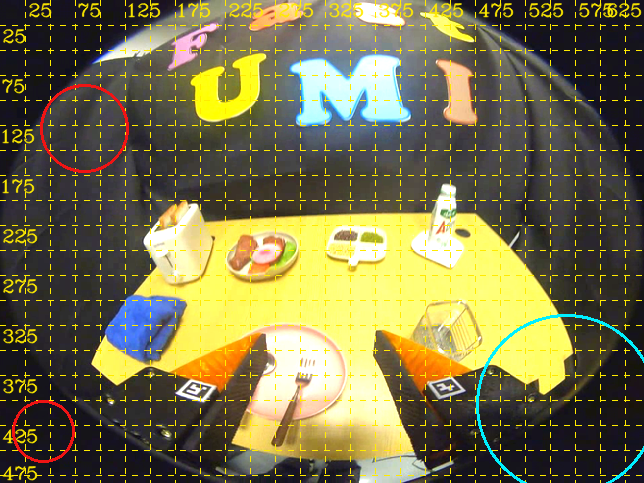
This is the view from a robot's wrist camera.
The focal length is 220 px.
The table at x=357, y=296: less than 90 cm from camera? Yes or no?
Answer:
Yes
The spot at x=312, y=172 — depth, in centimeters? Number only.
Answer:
68.4
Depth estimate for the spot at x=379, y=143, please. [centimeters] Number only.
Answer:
60.6
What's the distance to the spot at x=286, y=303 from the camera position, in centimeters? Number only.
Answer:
41.9
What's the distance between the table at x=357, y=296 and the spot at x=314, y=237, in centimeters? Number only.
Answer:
27.2
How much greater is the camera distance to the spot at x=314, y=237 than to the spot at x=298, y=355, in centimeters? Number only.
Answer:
33.3
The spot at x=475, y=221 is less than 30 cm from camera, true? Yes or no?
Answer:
No
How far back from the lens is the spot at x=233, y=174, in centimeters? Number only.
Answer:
69.5
